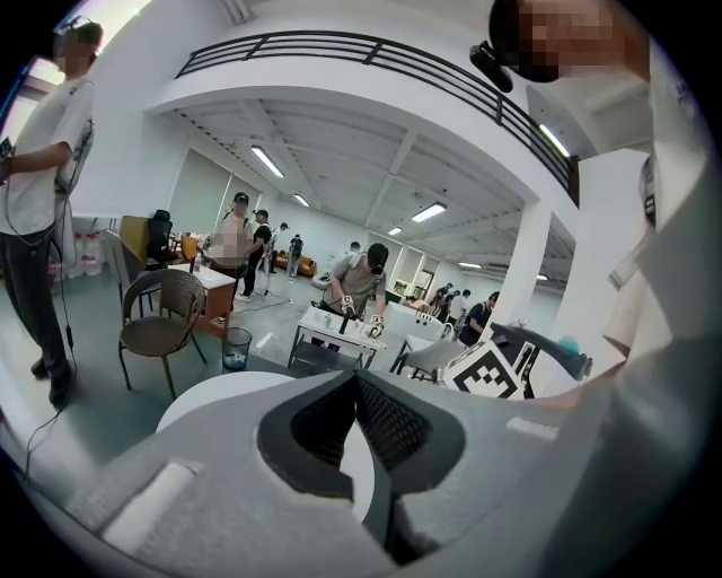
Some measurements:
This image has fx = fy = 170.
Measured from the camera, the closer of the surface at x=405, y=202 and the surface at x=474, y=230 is the surface at x=474, y=230.
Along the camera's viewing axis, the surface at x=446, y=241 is 4.3 metres out.
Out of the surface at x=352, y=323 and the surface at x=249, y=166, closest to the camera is the surface at x=352, y=323.
